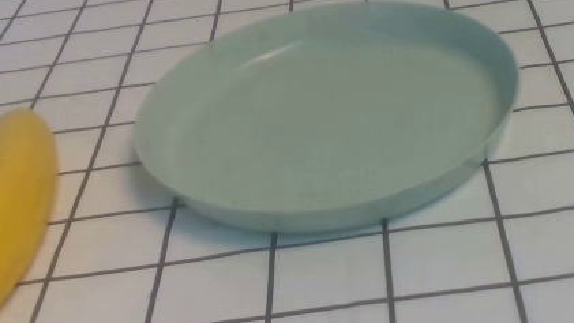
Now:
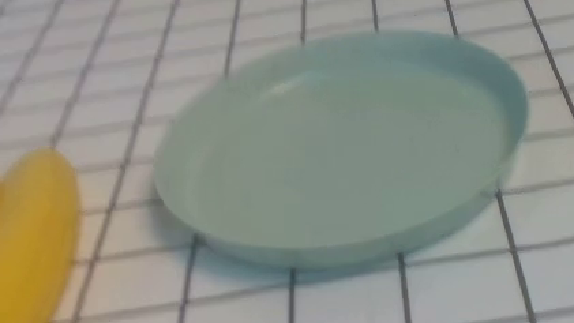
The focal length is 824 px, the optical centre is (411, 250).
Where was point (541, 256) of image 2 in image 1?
[527, 225]
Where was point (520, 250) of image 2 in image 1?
[505, 218]
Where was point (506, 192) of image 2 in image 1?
[493, 162]
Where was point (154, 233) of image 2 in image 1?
[133, 195]
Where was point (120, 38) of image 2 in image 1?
[106, 3]
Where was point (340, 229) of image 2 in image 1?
[323, 194]
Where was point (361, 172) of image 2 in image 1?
[347, 138]
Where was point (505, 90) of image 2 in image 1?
[495, 61]
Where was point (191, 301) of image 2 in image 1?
[169, 262]
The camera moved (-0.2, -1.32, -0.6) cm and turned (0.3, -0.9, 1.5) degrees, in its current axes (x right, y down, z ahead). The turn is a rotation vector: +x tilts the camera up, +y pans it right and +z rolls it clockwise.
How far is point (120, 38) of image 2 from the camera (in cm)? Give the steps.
Same point in image 1: (106, 3)
Lens distortion: small
Corrected for the turn = (106, 3) rotated by (-0.3, 0.9, -1.5) degrees = (115, 17)
Parallax in y = 17 - 38 = -21 px
Pixels from centre = 17 - 250 = -233 px
Depth = (focal length × move down - pixels from centre × move ahead) / parallax = (824 × (-1.32) - (-233) × (-0.6)) / (-21) = (-1087.68 - 139.8) / (-21) = -1227.48 / (-21) = 58.5 cm
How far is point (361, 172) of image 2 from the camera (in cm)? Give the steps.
Same point in image 1: (347, 138)
Lens distortion: small
Corrected for the turn = (347, 138) rotated by (-0.3, 0.9, -1.5) degrees = (357, 144)
Parallax in y = 144 - 172 = -28 px
Pixels from centre = 144 - 250 = -106 px
Depth = (focal length × move down - pixels from centre × move ahead) / parallax = (824 × (-1.32) - (-106) × (-0.6)) / (-28) = (-1087.68 - 63.6) / (-28) = -1151.28 / (-28) = 41.1 cm
